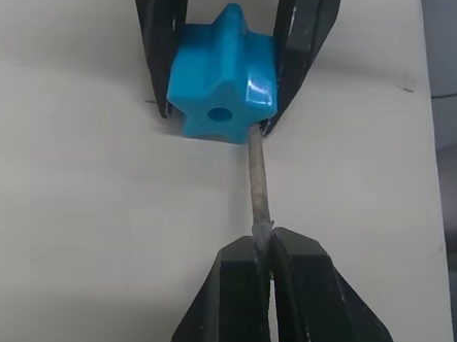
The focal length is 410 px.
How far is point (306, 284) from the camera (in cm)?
7.1
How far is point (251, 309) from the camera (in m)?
0.066
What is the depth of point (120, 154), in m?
0.130
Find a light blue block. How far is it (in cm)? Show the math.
Location: (222, 84)
Edge pixels: (222, 11), (222, 136)
Span in pixels = 136 - 11 = 125 px
Physical span ~ 3.7 cm
Depth = focal length * physical span / span in pixels = 410 * 3.7 / 125 = 12.1 cm
